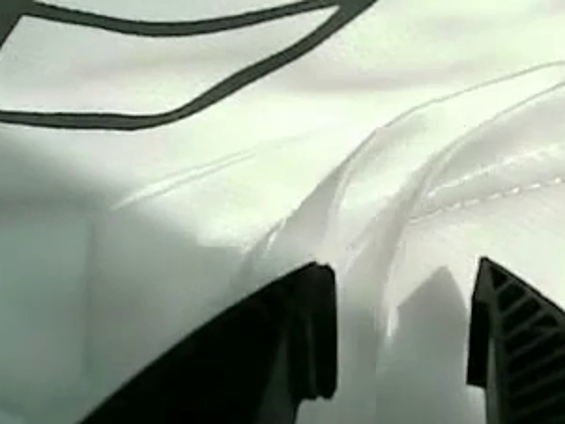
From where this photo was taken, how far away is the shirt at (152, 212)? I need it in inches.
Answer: 5.6
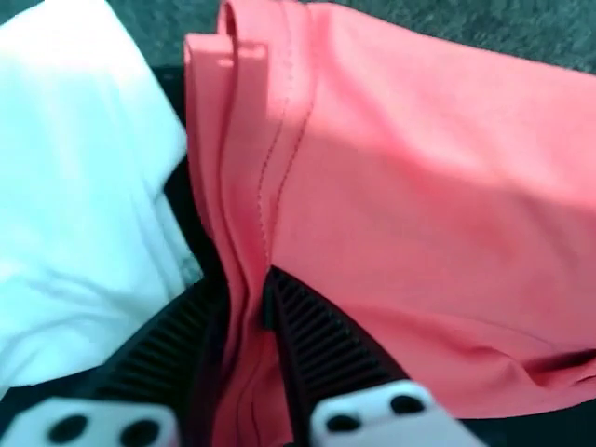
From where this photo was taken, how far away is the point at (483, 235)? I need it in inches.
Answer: 5.3
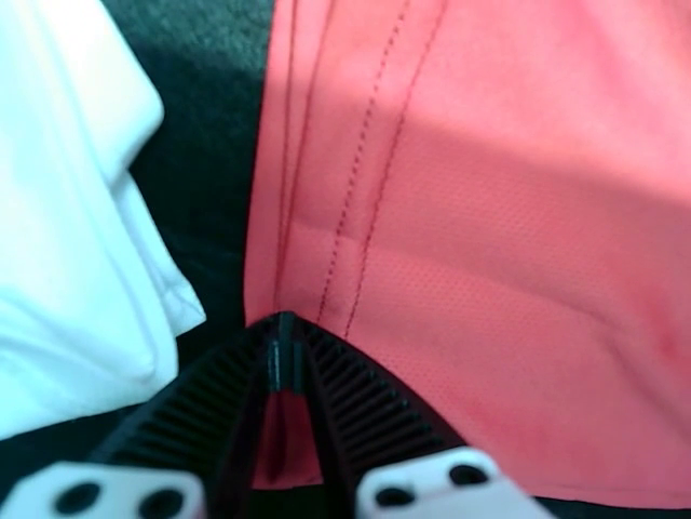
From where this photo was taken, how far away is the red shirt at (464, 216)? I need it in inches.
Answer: 5.0
